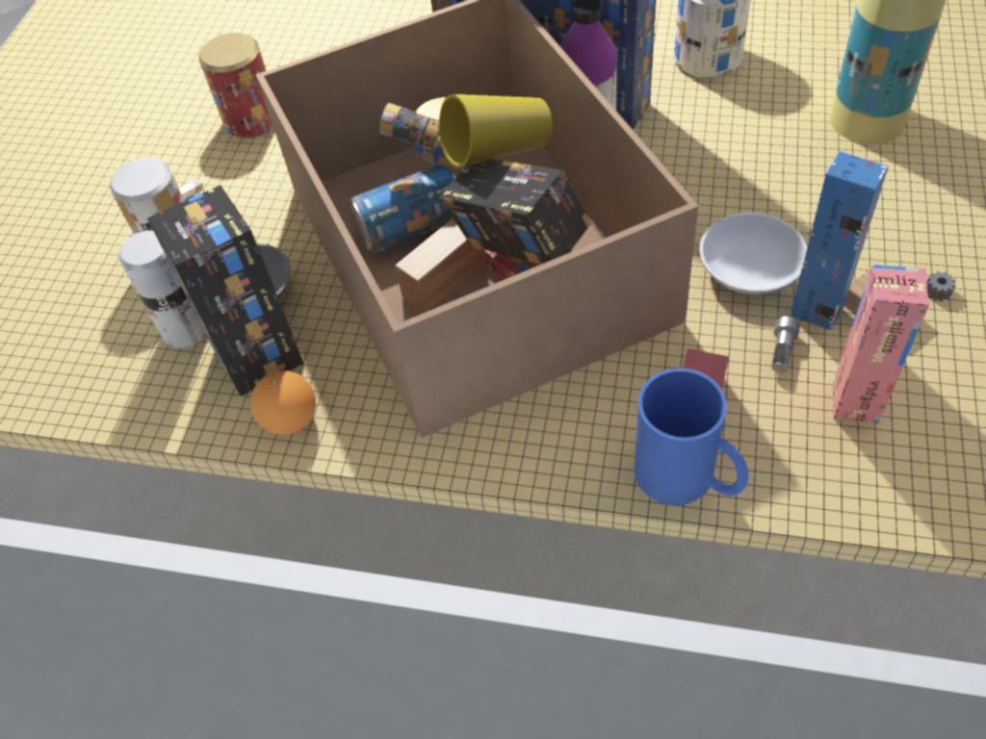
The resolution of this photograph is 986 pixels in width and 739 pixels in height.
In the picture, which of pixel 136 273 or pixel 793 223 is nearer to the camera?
pixel 136 273

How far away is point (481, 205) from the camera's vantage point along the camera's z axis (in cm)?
97.4

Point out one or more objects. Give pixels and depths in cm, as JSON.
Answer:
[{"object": "box", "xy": [227, 287], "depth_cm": 91.9}, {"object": "can", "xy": [236, 83], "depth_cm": 120.0}]

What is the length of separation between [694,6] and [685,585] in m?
0.962

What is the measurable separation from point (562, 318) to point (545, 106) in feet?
0.774

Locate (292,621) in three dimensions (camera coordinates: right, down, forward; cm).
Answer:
(-14.9, 18.6, 74.0)

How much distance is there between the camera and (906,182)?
1135 mm

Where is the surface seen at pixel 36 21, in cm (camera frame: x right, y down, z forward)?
(-66.9, -51.0, 146.4)

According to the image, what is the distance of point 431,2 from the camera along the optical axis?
4.302 ft

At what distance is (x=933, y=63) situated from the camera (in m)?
1.250

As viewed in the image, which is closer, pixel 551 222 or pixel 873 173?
pixel 873 173

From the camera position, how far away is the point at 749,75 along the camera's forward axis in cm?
126.6

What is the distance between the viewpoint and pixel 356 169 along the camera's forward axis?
1217mm

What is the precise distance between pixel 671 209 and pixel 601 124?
13.7 centimetres

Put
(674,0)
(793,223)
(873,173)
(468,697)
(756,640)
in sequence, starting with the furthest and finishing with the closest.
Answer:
(674,0)
(793,223)
(873,173)
(468,697)
(756,640)

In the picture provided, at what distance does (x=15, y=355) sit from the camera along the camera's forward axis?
1091mm

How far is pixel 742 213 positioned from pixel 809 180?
11.9cm

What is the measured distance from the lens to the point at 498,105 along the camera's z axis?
0.992 meters
